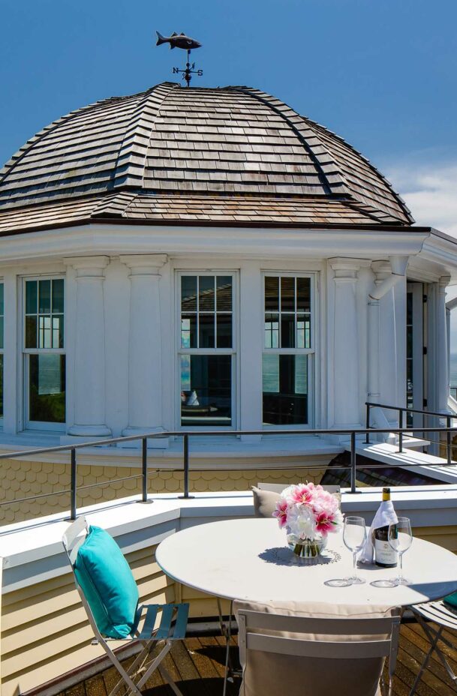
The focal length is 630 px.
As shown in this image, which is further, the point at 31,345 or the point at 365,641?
the point at 31,345

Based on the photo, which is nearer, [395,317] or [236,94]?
[395,317]

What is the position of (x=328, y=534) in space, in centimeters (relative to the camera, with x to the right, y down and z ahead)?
(61, 113, 385)

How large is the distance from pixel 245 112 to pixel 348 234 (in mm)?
3861

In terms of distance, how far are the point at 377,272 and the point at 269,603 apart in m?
6.57

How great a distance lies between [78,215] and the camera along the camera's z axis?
314 inches

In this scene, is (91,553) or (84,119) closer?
(91,553)

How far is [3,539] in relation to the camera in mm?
3998

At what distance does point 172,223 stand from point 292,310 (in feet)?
6.30

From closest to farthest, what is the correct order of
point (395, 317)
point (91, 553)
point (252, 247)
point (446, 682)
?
point (91, 553)
point (446, 682)
point (252, 247)
point (395, 317)

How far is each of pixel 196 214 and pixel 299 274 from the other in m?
1.52

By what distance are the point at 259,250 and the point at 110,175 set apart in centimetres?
274

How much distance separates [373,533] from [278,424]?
4.77 metres

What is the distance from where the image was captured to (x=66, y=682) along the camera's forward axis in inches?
156

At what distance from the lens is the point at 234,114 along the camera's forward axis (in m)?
10.3

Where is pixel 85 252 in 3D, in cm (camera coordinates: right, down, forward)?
(-173, -116, 769)

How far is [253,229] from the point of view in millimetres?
7465

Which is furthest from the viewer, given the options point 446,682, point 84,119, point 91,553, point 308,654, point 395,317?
point 84,119

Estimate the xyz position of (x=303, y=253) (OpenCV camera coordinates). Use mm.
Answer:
(915, -1157, 7734)

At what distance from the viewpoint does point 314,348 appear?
821cm

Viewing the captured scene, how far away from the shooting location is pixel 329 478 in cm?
758

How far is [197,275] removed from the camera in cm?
794

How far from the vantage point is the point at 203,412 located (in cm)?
807
